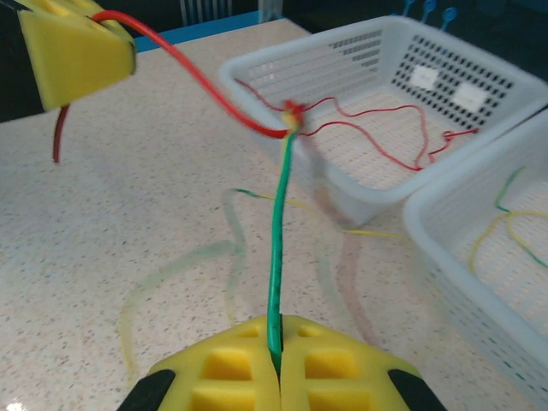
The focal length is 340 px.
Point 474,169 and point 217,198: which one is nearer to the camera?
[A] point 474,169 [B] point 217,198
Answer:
A
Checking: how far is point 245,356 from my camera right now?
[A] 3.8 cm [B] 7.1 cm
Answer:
B
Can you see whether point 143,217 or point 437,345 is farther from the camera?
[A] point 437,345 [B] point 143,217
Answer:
B
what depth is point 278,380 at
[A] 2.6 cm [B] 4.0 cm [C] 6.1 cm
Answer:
C
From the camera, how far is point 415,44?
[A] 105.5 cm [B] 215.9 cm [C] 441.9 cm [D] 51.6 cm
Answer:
D
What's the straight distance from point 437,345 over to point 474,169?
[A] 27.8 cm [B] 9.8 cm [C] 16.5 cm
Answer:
C
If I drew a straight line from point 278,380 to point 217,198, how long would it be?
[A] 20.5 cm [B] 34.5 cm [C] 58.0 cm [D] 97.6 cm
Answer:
B
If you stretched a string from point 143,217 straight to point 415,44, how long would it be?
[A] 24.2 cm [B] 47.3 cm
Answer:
B
